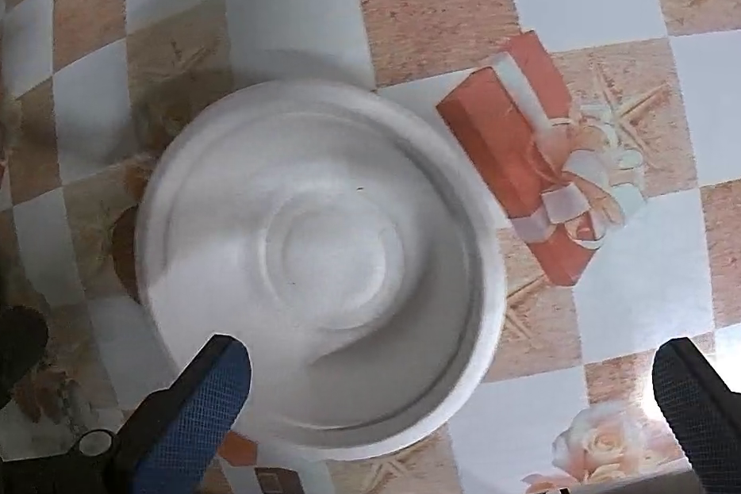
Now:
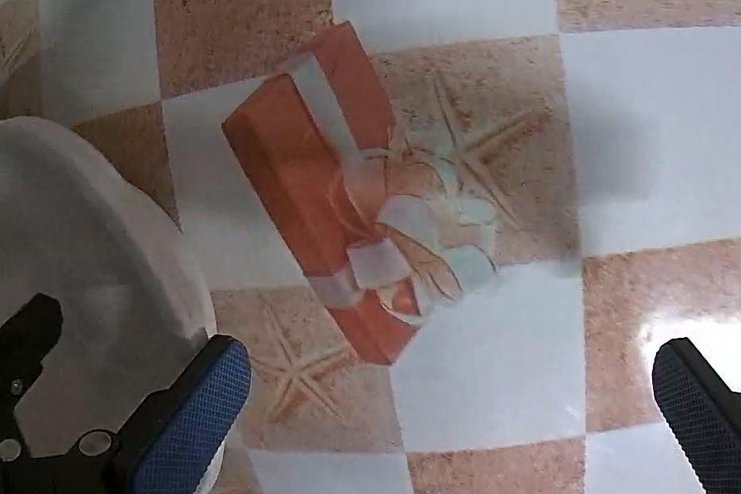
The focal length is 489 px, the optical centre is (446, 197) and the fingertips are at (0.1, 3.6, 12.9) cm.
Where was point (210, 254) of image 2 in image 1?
[427, 210]
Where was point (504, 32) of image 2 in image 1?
[635, 37]
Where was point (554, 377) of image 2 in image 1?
[689, 283]
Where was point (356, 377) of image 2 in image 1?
[546, 300]
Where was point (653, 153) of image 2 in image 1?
[734, 113]
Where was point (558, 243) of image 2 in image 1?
[684, 177]
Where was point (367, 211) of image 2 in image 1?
[556, 163]
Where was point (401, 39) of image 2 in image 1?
[570, 42]
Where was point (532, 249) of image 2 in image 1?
[668, 183]
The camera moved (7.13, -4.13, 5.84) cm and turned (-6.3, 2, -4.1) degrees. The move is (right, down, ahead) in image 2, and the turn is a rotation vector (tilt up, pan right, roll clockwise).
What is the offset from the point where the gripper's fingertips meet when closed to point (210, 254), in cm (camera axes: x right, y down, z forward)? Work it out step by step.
In image 1: (427, 210)
Lens distortion: too large to triangulate
Estimated depth ≈ 16.9 cm
Right of the camera ≈ -8.9 cm
Down from the camera ≈ 2.2 cm
Offset = (right, down, depth) - fingertips = (-8.9, 2.2, 16.9) - (0.1, 3.6, 12.9) = (-9.0, -1.4, 4.0) cm
Between the fingers? no
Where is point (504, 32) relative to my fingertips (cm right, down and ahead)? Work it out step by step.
In image 1: (635, 37)
Lens distortion: too large to triangulate
Estimated depth ≈ 15.0 cm
Right of the camera ≈ 1.9 cm
Down from the camera ≈ -5.3 cm
Offset = (right, down, depth) - fingertips = (1.9, -5.3, 15.0) - (0.1, 3.6, 12.9) = (1.8, -8.9, 2.1) cm
Between the fingers? no
